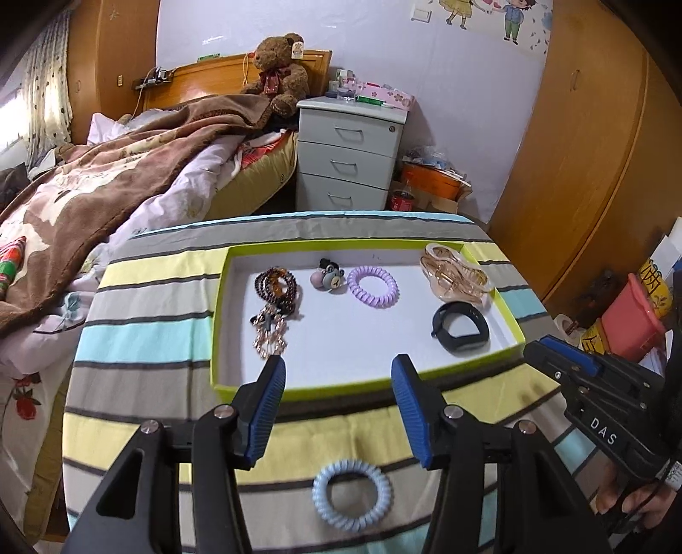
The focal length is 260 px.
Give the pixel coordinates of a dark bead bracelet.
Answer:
(277, 284)

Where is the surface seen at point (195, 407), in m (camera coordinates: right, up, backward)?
(-0.109, -0.088, -0.167)

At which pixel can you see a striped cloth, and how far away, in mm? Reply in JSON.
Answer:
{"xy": [141, 337], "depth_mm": 196}

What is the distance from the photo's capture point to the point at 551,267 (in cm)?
63.9

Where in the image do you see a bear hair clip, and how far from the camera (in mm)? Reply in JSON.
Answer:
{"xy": [328, 276], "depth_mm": 249}

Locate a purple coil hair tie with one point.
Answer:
(373, 287)

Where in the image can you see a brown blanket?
[107, 179]

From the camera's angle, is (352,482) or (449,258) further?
(449,258)

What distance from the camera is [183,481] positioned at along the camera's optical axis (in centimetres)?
12.6

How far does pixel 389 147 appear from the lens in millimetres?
829

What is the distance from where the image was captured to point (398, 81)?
37.65 inches

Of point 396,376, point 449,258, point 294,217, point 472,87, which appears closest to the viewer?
point 396,376

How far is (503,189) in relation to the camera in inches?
46.20

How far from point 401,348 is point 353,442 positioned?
9.4 cm

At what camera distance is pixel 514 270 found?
33.6 centimetres

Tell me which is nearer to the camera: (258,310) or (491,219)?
(258,310)

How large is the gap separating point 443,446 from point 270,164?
37.87 inches

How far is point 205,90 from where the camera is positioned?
1108 mm

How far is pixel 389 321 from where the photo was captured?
24.5cm

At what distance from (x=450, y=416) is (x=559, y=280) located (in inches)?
33.50

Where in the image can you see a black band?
[460, 326]

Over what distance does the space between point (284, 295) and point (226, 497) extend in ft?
0.641

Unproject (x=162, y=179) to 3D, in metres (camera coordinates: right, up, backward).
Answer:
(-0.461, 0.301, -0.530)
